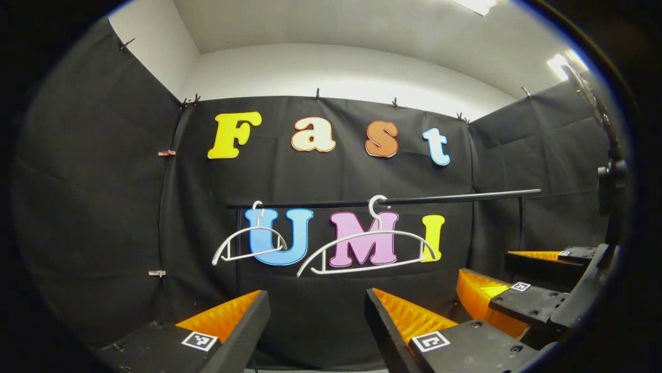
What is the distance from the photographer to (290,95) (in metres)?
1.102

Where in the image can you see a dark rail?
(454,198)

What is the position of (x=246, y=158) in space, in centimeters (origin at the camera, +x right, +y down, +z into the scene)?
(-42.0, -16.1, 96.2)

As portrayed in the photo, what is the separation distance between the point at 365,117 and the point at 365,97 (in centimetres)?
19.4

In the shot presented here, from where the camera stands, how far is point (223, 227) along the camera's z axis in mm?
872

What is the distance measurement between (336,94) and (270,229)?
953mm

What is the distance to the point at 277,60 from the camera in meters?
1.422

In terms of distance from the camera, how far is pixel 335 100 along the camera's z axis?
1.110 m

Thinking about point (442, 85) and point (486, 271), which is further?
point (442, 85)

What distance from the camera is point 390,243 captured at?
933 mm

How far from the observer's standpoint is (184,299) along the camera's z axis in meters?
0.734

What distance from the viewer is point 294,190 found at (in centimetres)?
96.3

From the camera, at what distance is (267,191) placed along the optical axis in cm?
94.1

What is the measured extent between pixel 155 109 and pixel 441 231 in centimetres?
170.3

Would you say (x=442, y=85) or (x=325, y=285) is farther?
(x=442, y=85)

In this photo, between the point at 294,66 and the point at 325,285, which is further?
the point at 294,66

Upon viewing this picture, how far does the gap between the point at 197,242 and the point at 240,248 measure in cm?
23.6

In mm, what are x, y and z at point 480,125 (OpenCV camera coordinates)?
(921, -431, 971)
